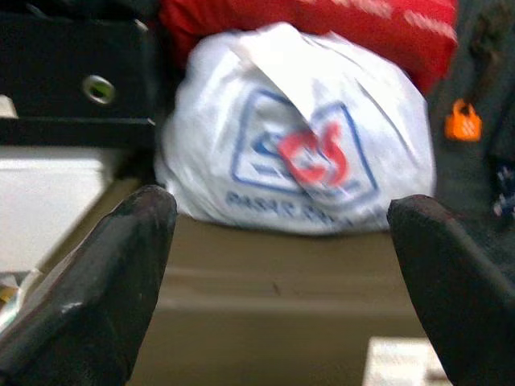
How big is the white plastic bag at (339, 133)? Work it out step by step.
Actual size ≈ 29.9 cm
Opposite edges: (173, 114), (429, 144)
Apparent size = √((429 - 173)² + (144 - 114)²) = 258 px
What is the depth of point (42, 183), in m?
0.38
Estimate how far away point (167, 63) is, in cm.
41.8
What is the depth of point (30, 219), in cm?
39.7
